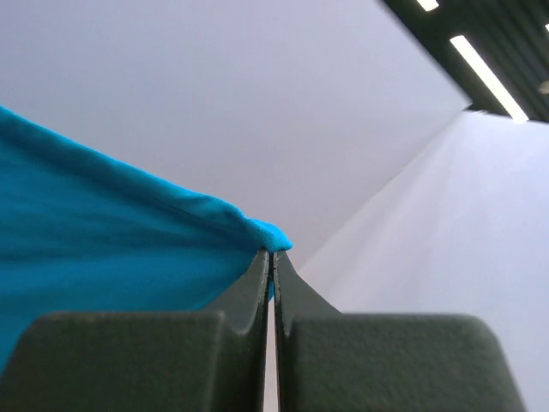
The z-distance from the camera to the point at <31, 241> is 7 inches.
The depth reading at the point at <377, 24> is 26 inches.
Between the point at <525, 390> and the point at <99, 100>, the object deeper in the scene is the point at <99, 100>.
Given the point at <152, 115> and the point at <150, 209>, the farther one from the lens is the point at <152, 115>.
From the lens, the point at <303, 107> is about 28 inches away.
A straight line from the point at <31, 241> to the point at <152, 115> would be 23 inches long.
